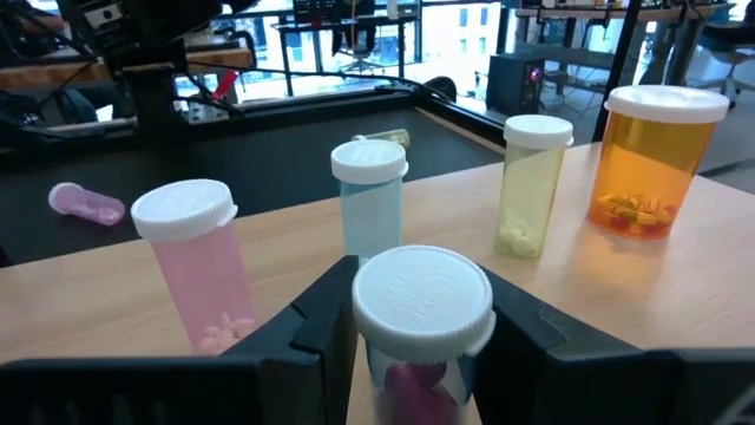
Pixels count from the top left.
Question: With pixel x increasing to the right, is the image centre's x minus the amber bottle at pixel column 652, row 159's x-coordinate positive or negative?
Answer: Negative

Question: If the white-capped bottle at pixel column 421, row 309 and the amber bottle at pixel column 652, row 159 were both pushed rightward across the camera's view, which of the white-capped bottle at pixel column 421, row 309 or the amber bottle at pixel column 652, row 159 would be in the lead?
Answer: The amber bottle

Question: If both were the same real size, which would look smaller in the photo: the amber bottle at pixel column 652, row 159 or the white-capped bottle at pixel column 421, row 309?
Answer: The amber bottle

